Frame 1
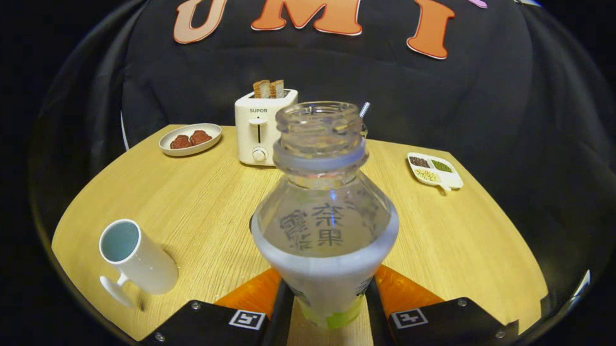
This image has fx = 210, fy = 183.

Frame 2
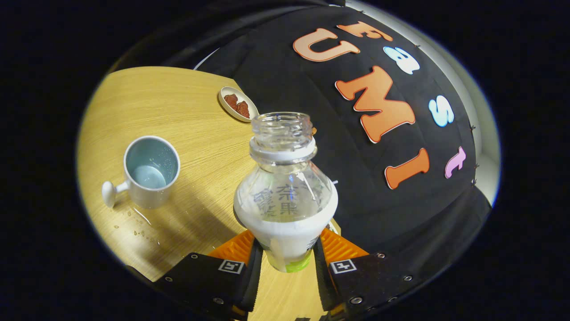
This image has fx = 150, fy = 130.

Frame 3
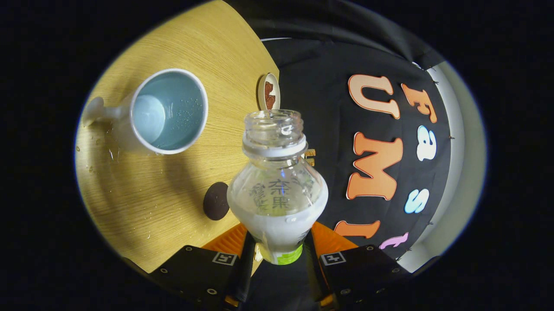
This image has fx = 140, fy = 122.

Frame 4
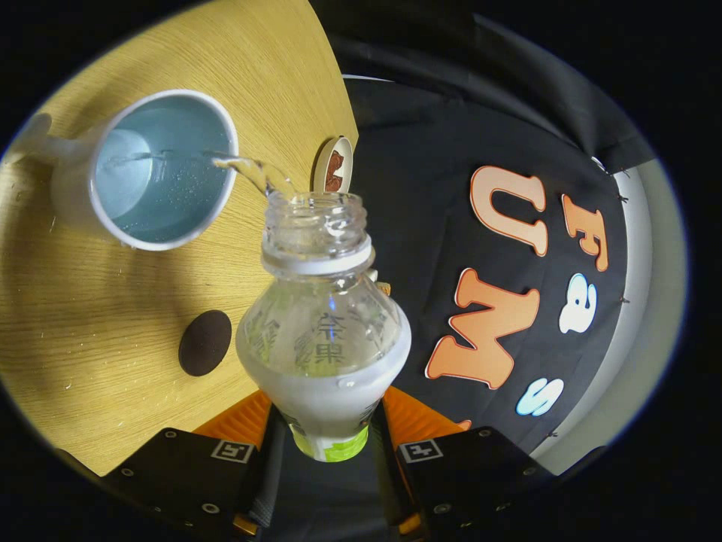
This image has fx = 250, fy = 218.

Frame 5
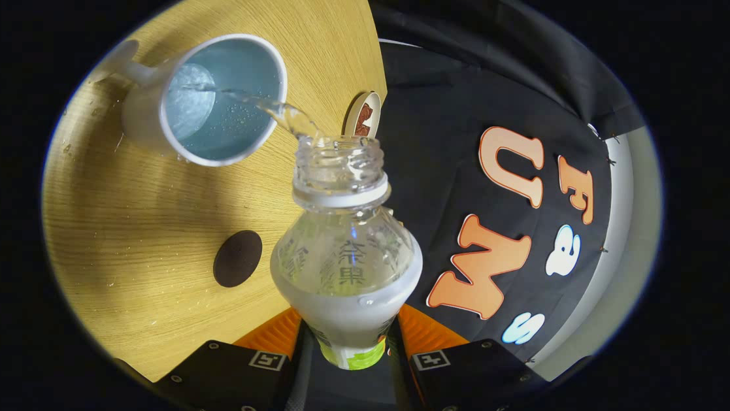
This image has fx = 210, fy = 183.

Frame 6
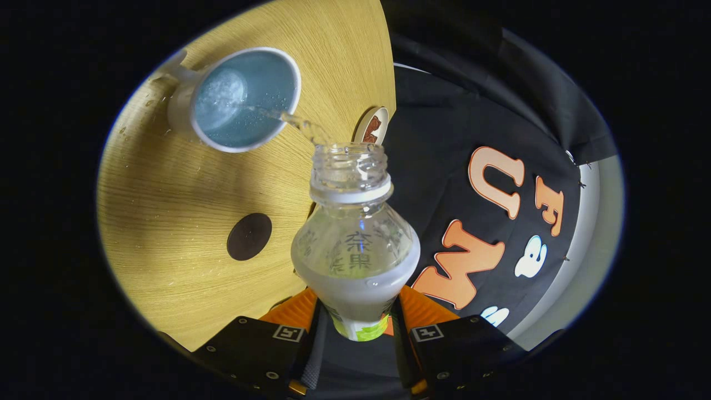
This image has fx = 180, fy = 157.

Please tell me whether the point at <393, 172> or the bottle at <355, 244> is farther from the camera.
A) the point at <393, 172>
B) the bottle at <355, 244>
A
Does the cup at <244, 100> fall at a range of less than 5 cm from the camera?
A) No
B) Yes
A
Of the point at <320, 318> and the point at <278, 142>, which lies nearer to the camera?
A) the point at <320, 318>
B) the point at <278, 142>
A
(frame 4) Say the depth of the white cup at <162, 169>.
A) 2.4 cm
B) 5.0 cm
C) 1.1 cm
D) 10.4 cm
D
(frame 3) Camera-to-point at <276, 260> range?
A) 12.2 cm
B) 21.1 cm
A
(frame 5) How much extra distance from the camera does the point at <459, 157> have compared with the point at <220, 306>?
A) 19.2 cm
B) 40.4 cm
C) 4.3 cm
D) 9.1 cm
B
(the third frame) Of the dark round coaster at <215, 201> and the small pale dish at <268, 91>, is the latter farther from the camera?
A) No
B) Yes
B
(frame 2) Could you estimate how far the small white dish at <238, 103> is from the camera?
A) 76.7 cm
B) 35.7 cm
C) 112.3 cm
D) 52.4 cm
D
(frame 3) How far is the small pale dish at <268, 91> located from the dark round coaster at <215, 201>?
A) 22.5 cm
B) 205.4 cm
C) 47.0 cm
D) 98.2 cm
C
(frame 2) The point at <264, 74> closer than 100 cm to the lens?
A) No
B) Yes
B
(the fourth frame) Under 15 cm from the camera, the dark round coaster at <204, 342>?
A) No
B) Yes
A
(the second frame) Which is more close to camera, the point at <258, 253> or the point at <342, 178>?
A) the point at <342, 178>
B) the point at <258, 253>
B
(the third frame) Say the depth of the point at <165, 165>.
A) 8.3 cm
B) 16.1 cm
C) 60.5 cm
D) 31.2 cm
B
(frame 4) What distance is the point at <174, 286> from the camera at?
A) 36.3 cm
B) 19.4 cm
B
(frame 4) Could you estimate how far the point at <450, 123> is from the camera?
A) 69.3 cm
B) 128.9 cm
A
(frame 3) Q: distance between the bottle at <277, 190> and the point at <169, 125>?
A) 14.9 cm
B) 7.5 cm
A
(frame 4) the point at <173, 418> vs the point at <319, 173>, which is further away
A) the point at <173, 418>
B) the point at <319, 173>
B
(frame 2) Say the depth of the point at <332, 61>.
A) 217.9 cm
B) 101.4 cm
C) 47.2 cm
C
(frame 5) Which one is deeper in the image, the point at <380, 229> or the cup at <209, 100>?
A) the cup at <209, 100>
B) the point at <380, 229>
A
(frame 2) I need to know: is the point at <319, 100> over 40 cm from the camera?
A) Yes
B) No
A
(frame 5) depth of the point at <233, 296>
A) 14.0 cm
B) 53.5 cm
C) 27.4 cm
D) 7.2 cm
C
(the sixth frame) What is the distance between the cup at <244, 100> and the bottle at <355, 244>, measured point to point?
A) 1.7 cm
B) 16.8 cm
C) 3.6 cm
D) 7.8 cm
B
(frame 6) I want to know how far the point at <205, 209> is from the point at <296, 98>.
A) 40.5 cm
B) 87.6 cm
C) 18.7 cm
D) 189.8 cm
C
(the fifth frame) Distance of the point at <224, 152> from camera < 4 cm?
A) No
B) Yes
A
